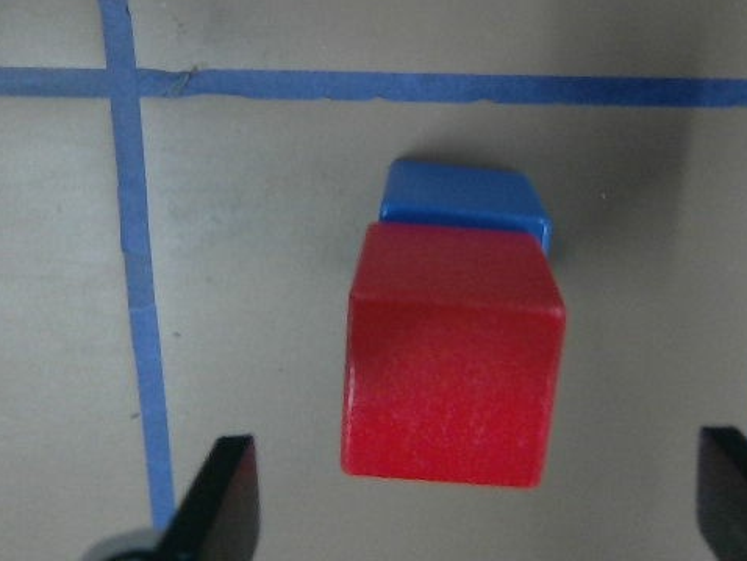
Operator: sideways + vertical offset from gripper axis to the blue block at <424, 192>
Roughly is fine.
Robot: 0.01 metres to the left and 0.05 metres up
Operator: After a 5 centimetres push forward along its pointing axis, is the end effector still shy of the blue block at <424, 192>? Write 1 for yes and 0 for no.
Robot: 1
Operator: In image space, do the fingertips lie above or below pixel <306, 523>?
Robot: above
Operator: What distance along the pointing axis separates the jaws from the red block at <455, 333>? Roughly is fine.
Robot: around 0.01 metres
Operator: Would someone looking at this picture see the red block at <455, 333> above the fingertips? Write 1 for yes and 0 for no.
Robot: 1
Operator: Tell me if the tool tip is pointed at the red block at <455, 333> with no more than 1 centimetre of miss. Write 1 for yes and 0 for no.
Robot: 0
